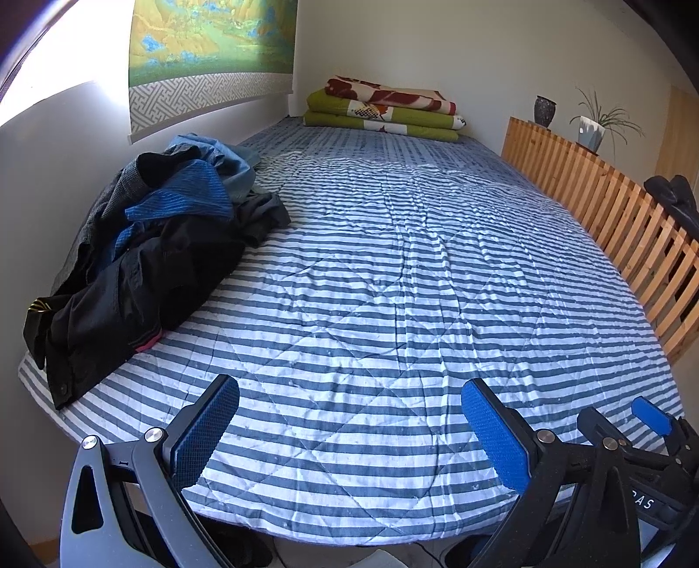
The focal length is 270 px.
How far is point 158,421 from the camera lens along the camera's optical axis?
21.3cm

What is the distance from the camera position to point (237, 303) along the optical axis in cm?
34.3

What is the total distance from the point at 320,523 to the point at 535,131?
5.035 ft

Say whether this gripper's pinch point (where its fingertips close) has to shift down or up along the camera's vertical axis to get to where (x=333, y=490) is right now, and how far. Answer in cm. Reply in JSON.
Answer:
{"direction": "down", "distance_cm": 13.8}

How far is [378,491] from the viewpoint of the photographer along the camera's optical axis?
0.635 ft

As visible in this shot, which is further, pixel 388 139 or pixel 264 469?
pixel 388 139

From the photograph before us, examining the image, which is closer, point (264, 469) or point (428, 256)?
point (264, 469)

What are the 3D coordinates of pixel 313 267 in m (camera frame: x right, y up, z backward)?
(-0.056, 0.043, -0.403)

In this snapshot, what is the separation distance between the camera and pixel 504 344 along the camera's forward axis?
0.315 meters

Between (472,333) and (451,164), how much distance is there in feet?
2.841

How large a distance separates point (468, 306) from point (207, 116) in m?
0.992

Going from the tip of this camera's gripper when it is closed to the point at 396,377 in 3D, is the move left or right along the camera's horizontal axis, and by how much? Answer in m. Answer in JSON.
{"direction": "right", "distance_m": 0.050}

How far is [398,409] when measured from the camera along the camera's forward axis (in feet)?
0.835

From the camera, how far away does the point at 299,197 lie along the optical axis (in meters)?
0.569

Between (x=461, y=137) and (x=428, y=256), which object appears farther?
(x=461, y=137)

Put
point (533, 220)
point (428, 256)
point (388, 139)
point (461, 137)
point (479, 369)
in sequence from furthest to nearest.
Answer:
point (461, 137), point (388, 139), point (533, 220), point (428, 256), point (479, 369)

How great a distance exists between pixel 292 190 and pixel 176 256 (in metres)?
0.388

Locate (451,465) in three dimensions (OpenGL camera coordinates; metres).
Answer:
(0.098, -0.163, -0.209)

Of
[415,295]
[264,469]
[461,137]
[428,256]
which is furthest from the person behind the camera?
[461,137]

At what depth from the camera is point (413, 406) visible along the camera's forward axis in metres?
0.257

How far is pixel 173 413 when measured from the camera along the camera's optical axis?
224mm

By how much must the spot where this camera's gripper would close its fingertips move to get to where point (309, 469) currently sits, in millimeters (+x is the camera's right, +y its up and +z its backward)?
(-37, -123, -75)

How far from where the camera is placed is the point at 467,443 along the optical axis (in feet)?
0.734

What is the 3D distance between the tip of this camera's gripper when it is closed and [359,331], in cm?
19.3

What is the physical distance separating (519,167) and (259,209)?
1.342 m

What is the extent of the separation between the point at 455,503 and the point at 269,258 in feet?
1.343

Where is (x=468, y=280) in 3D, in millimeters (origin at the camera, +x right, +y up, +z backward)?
(189, 25, -400)
